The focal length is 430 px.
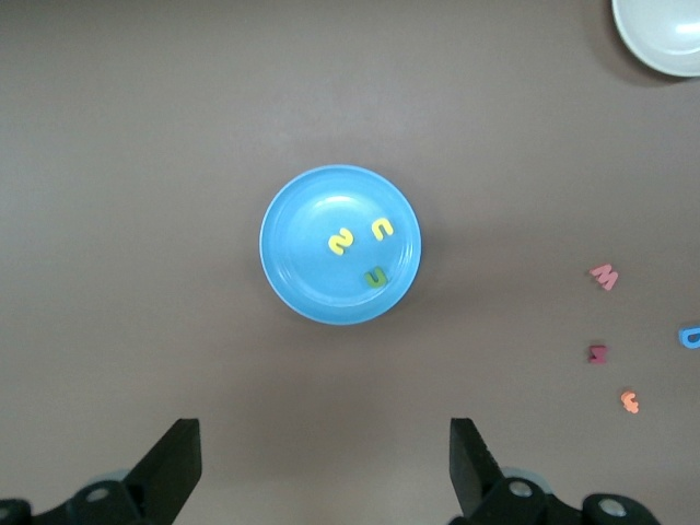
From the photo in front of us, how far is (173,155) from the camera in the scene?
0.52 metres

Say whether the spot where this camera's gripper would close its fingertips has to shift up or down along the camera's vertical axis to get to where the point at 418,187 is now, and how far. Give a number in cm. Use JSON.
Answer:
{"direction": "up", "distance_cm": 16.1}

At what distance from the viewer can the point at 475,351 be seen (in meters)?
0.57

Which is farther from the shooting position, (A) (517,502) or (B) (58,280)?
(B) (58,280)

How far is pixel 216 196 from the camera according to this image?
0.53m

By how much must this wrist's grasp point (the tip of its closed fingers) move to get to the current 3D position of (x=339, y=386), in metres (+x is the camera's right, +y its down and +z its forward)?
(-0.009, 0.102, 0.420)

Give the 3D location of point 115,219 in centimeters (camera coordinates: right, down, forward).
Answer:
(-30.3, -6.1, 53.7)

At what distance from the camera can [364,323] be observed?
565 mm

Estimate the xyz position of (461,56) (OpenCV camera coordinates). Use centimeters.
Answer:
(12.7, -24.8, 49.6)

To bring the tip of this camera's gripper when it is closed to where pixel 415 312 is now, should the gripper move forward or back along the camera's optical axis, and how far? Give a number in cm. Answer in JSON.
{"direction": "forward", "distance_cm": 39.7}

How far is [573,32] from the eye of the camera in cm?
49.0

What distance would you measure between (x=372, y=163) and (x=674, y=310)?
1.461 feet

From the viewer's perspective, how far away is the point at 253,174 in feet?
1.72

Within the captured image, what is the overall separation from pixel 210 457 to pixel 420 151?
1.688ft

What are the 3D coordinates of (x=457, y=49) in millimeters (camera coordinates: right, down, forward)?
(123, -255, 494)

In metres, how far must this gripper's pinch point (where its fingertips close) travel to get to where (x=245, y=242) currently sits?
0.41

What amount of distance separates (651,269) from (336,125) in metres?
0.45

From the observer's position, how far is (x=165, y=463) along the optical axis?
4.82 inches

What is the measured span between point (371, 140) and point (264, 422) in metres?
0.41

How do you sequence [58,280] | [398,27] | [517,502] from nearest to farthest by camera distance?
[517,502] < [398,27] < [58,280]

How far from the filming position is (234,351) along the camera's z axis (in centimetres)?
57.4

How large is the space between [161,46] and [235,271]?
0.924ft

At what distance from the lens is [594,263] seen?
0.55 m

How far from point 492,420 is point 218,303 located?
412 millimetres

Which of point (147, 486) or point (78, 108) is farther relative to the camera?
point (78, 108)

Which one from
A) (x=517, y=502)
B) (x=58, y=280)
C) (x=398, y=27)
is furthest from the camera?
(x=58, y=280)

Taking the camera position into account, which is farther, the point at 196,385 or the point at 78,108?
the point at 196,385
